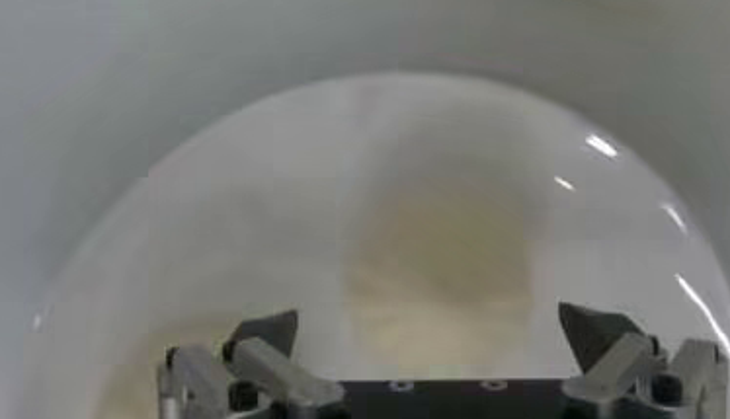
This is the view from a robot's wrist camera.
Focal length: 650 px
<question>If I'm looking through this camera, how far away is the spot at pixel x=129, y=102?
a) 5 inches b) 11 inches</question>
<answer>b</answer>
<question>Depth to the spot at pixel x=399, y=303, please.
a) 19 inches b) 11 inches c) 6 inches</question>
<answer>b</answer>
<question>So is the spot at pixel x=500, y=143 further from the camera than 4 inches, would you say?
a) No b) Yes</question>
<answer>b</answer>
